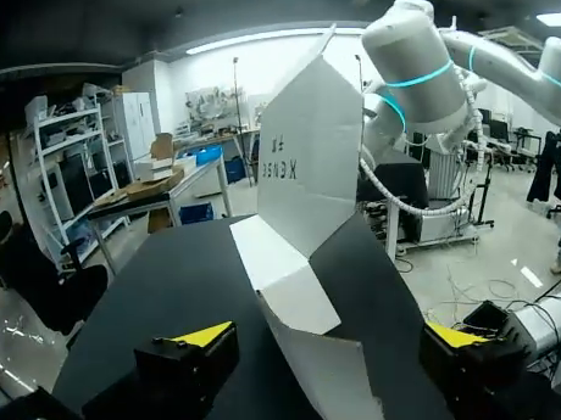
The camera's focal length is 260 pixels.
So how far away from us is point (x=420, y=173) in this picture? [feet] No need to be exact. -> approx. 4 ft
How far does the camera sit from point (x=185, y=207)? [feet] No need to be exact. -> approx. 8 ft
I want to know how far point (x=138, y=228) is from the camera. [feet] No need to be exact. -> approx. 10 ft
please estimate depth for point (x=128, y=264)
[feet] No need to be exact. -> approx. 2 ft
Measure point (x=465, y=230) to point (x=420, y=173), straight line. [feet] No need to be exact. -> approx. 3 ft
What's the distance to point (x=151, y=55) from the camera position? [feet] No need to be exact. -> approx. 11 ft
